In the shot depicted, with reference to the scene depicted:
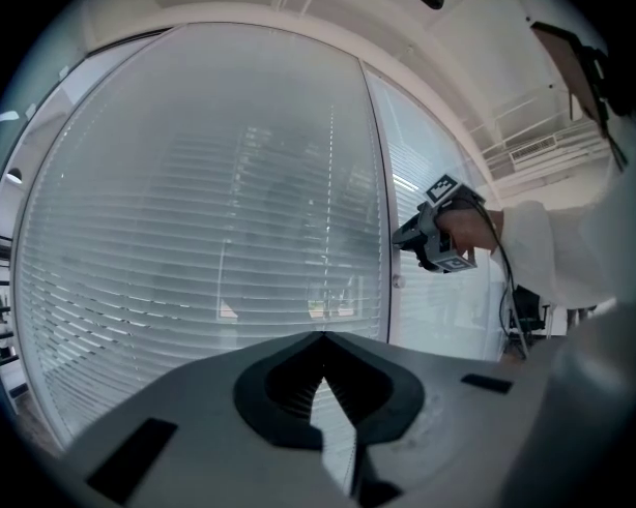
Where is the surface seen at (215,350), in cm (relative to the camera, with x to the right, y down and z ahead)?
(-17.6, 16.6, 21.7)

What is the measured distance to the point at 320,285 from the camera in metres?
0.307

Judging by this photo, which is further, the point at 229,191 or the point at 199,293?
the point at 229,191

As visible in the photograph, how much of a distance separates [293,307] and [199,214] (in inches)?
9.50

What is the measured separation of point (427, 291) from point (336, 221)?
39.0cm

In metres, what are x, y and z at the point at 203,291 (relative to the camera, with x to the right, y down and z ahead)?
(-0.191, 0.062, 0.225)

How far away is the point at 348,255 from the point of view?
13.43 inches

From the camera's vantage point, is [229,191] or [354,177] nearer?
[229,191]

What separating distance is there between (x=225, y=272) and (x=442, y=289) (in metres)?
0.683

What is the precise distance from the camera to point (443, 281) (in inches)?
19.57

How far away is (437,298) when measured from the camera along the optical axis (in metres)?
0.470

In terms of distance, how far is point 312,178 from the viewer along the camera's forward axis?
332mm

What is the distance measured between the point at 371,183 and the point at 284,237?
0.957 ft

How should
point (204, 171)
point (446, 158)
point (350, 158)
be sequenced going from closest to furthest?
point (204, 171) → point (350, 158) → point (446, 158)

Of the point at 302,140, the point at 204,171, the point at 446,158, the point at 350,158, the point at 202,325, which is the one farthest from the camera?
the point at 446,158

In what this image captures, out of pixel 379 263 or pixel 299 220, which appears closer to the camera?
pixel 299 220

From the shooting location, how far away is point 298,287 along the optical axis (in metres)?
0.290

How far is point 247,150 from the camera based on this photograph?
0.923 ft

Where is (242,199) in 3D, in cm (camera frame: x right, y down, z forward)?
(-14.1, -10.3, 26.9)

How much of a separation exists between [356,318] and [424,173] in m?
0.657

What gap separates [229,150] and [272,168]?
10.2 cm

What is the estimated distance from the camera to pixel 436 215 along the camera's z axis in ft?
0.704

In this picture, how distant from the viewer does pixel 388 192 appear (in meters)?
0.389
